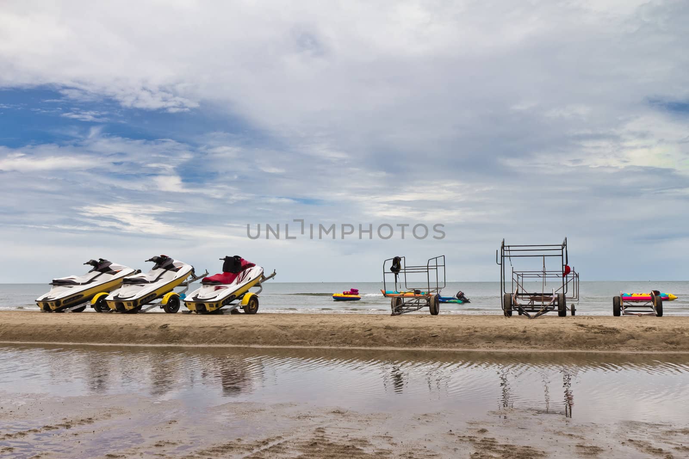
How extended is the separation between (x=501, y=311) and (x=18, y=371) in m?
34.0

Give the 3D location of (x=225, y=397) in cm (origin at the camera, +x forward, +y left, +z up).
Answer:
(822, 184, -260)

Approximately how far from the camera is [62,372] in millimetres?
10797

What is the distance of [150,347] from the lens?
582 inches

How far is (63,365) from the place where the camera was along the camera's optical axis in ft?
38.4

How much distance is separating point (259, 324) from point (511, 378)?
8634 millimetres

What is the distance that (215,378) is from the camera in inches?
388

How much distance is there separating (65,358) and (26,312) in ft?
43.9

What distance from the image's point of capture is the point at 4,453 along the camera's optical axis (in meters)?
5.49

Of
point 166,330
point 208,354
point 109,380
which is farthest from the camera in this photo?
point 166,330

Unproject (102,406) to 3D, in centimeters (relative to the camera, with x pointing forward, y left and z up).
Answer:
(766, 348, -255)

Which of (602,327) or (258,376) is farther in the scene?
(602,327)

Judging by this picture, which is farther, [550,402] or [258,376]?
[258,376]

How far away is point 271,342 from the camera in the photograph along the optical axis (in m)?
14.7

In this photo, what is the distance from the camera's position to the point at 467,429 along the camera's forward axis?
6434 millimetres

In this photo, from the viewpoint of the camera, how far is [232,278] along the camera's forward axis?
22.9 metres

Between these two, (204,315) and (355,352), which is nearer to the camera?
(355,352)

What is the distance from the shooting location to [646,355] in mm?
12562

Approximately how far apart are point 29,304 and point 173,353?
49241mm

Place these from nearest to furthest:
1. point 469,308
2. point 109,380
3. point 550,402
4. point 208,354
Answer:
1. point 550,402
2. point 109,380
3. point 208,354
4. point 469,308

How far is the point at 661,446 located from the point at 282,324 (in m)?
11.5

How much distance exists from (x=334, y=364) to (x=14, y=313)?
17.6 meters

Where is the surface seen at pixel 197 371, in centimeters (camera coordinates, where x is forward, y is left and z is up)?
(1073, 295, -285)
